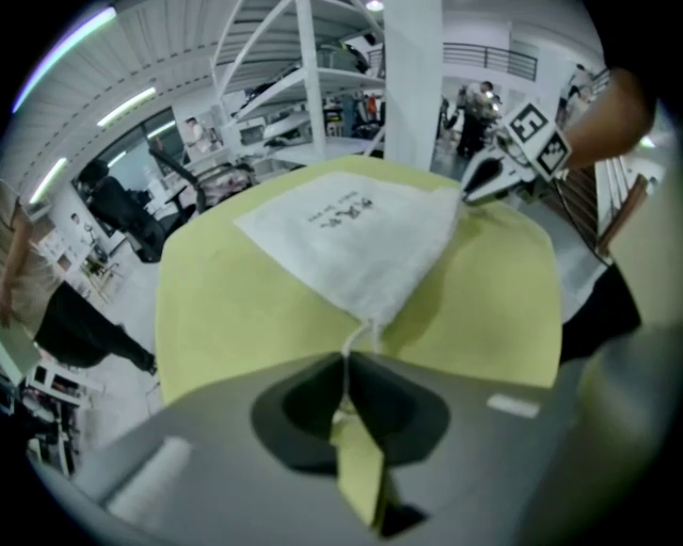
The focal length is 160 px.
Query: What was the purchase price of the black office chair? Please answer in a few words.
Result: The photo cannot show that.
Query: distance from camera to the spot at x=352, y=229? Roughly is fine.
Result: 201 mm
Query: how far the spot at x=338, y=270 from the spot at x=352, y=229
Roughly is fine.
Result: 67 mm
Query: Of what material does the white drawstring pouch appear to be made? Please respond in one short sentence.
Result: It appears to be made of fabric.
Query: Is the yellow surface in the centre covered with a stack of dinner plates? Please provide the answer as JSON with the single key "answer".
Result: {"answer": "no"}
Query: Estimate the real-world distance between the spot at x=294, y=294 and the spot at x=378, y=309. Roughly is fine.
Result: 83 mm
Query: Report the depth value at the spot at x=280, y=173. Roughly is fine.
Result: 2030 mm
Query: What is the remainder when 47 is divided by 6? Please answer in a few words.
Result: The remainder is five.
